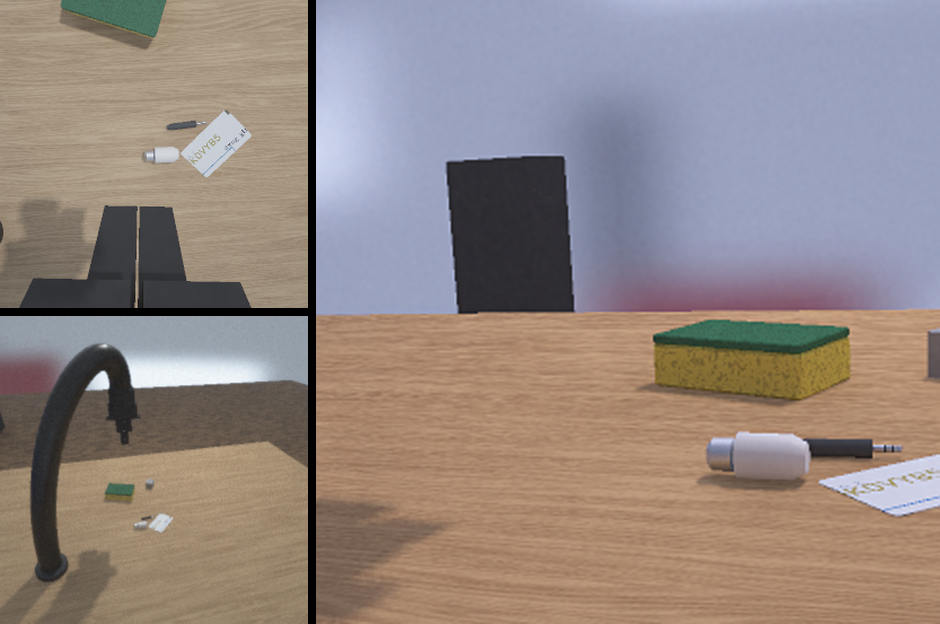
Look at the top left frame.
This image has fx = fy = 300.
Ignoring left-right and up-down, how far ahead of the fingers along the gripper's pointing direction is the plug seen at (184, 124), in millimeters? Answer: 286 millimeters.
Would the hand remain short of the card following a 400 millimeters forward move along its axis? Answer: No.
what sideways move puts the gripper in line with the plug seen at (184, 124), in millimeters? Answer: Right: 58 millimeters.
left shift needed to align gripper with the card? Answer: No.
